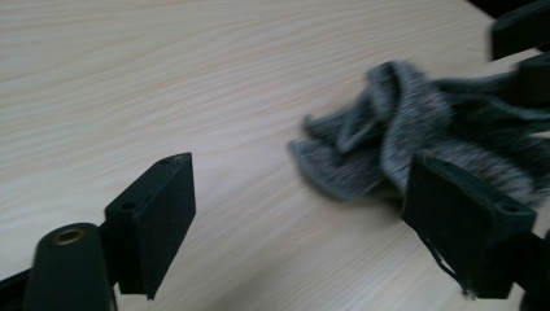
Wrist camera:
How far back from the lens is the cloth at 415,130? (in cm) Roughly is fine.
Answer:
It's about 16 cm away.
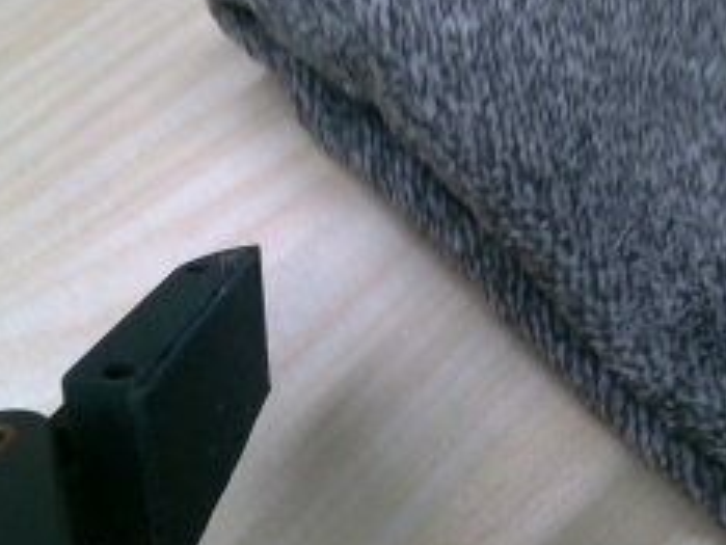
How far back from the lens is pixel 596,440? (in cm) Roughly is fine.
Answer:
It's about 11 cm away.
